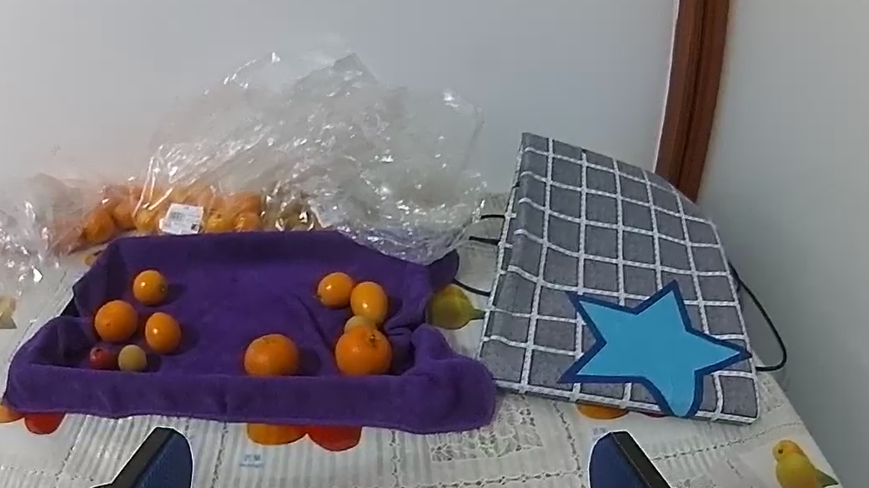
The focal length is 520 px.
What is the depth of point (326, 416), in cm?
35.4
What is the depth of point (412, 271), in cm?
45.6
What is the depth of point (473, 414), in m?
0.353
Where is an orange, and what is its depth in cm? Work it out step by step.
Location: (272, 355)
Endpoints: (244, 354), (298, 354)
Size in the image = 298 − 244 = 54 px
Actual size ≈ 4.1 cm
Depth = focal length × actual size ÷ size in the image = 520 × 4.1 ÷ 54 = 39.5 cm
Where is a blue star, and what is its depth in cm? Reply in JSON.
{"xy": [647, 343], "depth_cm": 38.5}
